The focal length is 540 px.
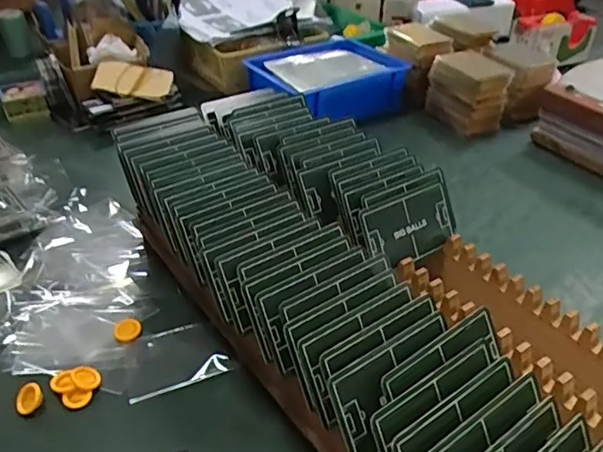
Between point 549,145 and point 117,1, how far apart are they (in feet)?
2.066

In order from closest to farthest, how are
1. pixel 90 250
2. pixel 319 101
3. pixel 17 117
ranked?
pixel 90 250 < pixel 319 101 < pixel 17 117

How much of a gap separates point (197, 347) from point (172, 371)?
27mm

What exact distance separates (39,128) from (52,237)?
28.4cm

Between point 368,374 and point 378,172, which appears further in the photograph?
point 378,172

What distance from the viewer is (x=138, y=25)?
81.8 centimetres

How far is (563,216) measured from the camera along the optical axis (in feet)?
1.855

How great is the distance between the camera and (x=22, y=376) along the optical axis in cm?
39.0

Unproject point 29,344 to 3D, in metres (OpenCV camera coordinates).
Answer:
(-0.212, 0.092, 0.418)

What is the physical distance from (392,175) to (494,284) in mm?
114

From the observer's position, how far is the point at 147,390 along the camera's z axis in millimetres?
386

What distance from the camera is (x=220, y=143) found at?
0.462 meters

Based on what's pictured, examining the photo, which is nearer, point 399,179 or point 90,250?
point 399,179

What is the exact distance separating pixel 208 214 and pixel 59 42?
677 mm

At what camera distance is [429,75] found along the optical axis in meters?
0.727

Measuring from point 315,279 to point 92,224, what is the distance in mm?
328

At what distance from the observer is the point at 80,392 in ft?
1.243

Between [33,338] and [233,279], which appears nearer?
[233,279]

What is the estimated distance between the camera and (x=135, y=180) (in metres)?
0.437

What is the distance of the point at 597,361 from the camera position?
0.328 metres

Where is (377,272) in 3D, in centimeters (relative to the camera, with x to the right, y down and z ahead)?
(4.7, 2.8, 33.0)

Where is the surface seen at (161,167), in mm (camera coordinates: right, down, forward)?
(-112, -47, 431)

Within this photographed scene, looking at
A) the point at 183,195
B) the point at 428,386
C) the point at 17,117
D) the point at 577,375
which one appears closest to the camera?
the point at 428,386
